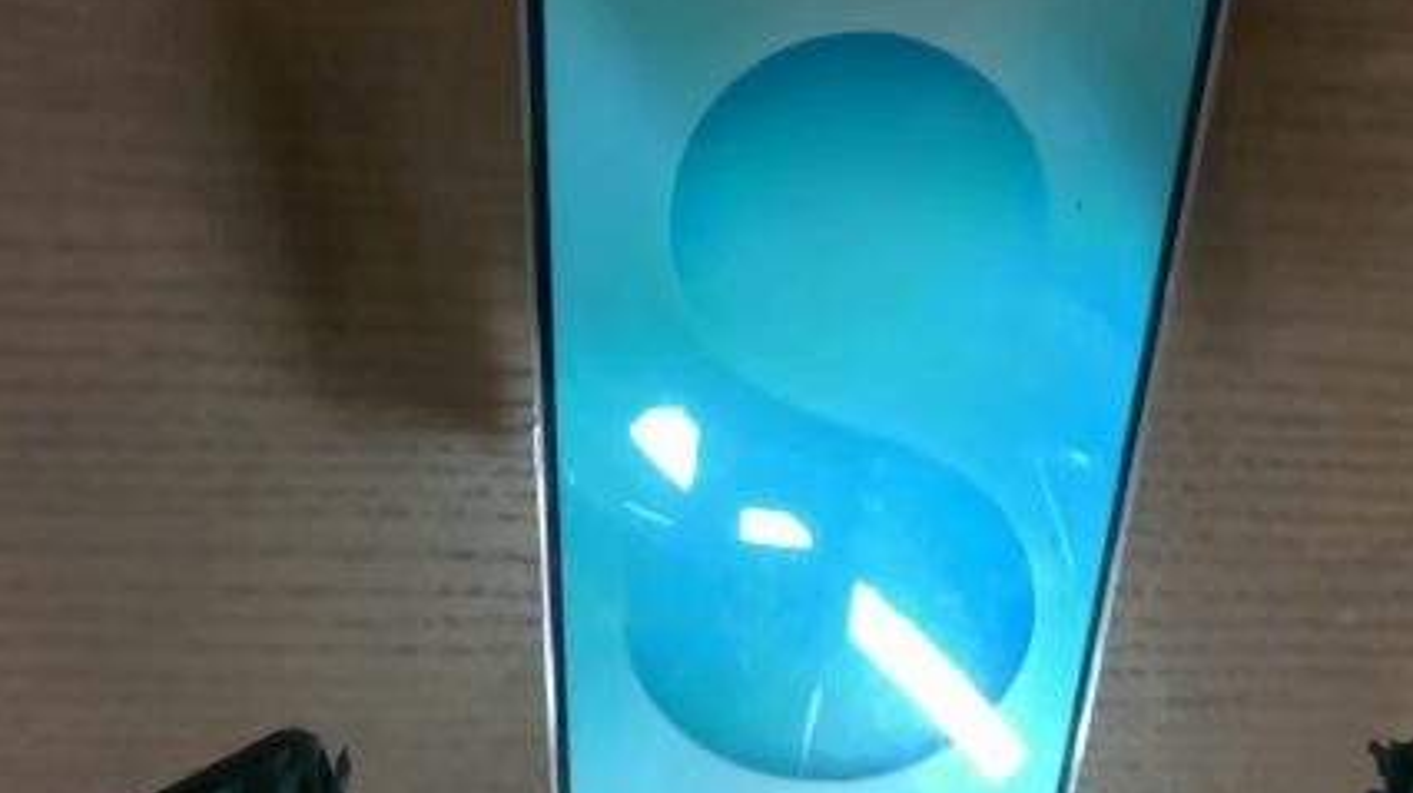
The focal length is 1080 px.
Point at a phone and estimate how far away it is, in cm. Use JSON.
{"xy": [877, 14], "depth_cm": 10.6}
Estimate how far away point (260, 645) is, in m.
0.14
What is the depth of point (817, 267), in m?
0.12
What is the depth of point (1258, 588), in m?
0.15
